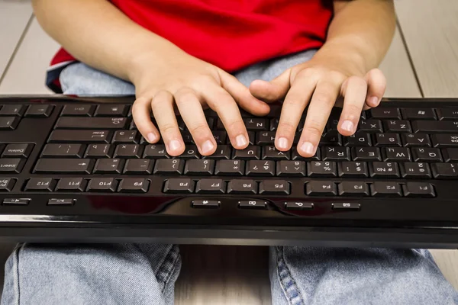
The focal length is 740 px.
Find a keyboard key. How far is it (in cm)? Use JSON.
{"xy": [91, 123], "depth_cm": 49.5}
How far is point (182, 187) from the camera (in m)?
0.45
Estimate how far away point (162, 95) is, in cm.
52.0
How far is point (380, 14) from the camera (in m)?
0.62
